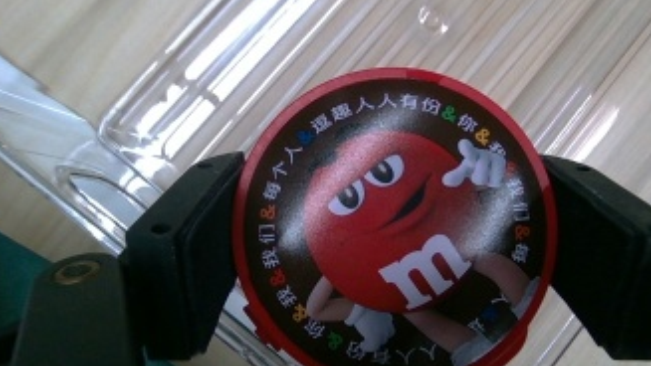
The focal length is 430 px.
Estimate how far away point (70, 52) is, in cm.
17.5
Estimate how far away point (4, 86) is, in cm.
17.2
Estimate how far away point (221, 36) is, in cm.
18.0
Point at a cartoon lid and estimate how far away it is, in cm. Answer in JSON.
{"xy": [397, 217], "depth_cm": 8.6}
